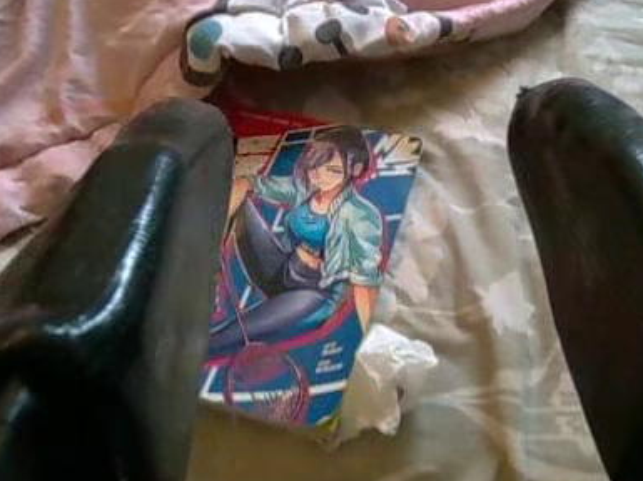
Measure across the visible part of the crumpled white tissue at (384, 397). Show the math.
True size ≈ 3.2 cm
Opposite edges: (349, 383), (409, 407)
Size in pixels = √((409 - 349)² + (407 - 383)²) = 65 px
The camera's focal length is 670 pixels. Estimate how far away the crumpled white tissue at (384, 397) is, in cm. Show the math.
Depth = focal length × true size / size in pixels = 670 × 3.2 / 65 = 33.0 cm
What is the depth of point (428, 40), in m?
0.46
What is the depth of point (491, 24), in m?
0.49
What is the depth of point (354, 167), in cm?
43.5
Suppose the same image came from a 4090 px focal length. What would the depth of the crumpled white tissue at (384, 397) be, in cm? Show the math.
Depth = focal length × true size / size in pixels = 4090 × 3.2 / 65 = 201.4 cm
